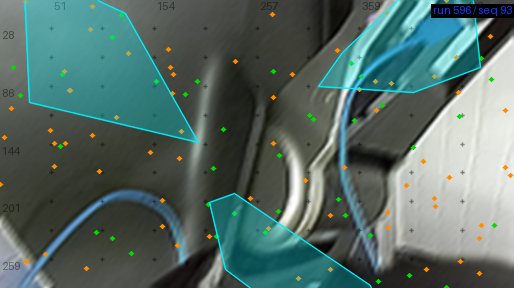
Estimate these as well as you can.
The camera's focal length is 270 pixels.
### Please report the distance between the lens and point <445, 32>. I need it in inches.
About 5.8 inches.

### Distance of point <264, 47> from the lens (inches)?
Roughly 13.7 inches from the viewpoint.

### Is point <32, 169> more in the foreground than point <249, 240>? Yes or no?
yes

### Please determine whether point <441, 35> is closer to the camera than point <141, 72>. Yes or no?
yes

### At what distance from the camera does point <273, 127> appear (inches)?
It's about 9.8 inches away.

